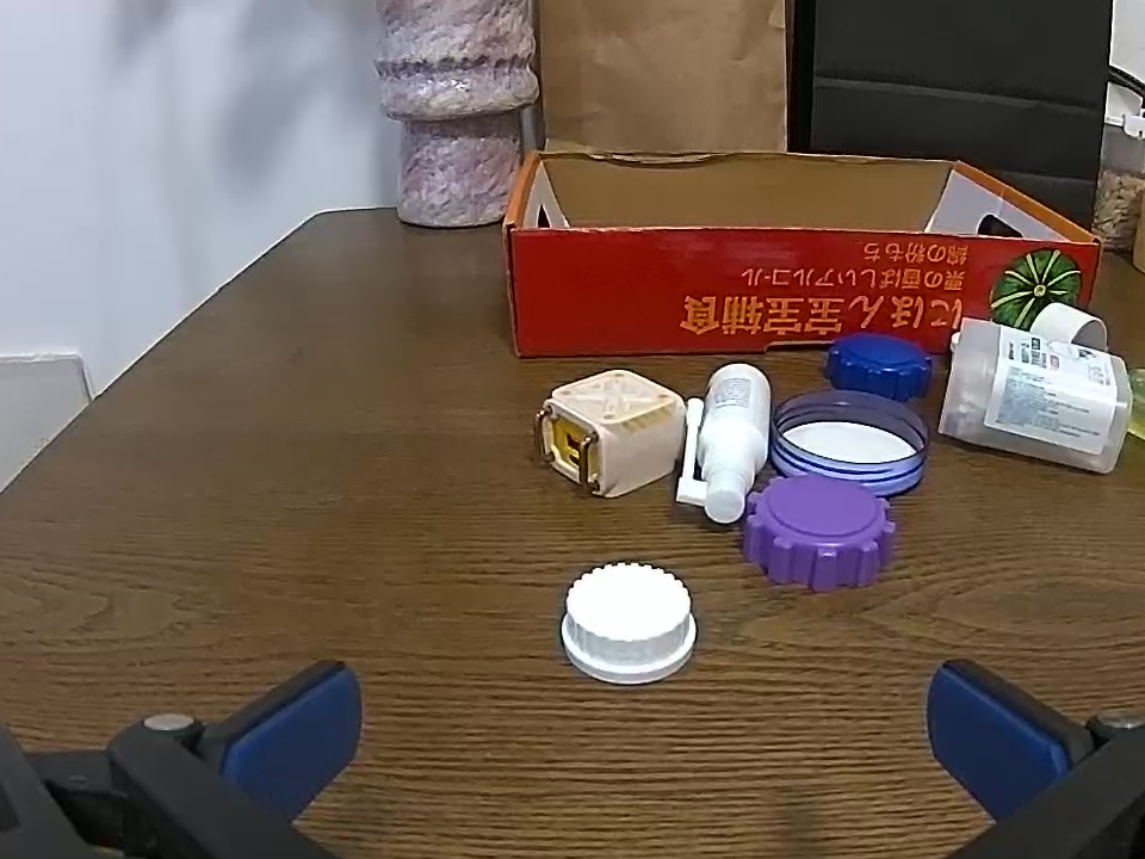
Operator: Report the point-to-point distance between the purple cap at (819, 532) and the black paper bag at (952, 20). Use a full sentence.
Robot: The purple cap at (819, 532) and the black paper bag at (952, 20) sit about 52.6 centimeters from each other.
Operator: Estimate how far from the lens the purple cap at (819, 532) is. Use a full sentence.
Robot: The purple cap at (819, 532) has a depth from the camera of 29.8 centimeters.
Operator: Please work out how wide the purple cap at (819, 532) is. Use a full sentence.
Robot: To grasp the purple cap at (819, 532), the gripper must open about 5.3 centimeters.
